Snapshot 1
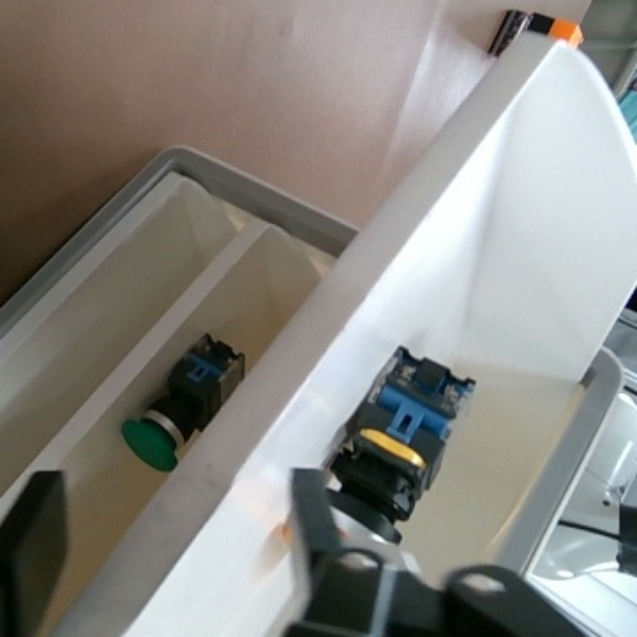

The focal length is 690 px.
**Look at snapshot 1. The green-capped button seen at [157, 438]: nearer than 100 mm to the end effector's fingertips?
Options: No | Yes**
No

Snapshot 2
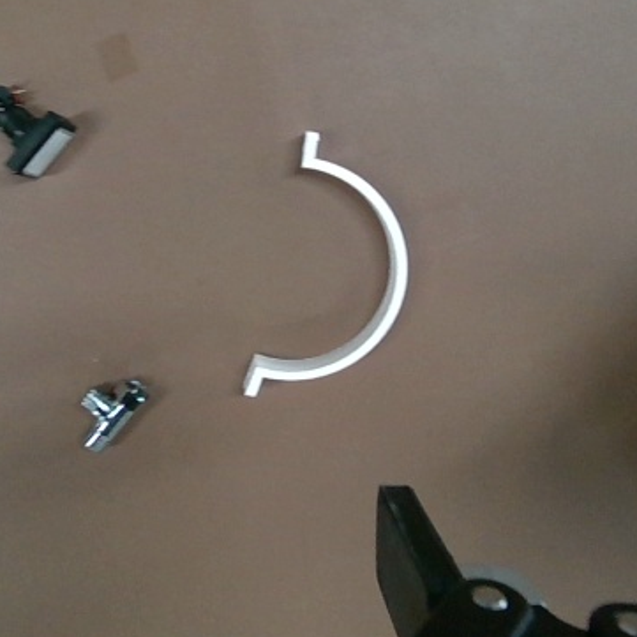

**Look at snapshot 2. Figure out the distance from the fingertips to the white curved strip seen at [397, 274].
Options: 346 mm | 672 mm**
346 mm

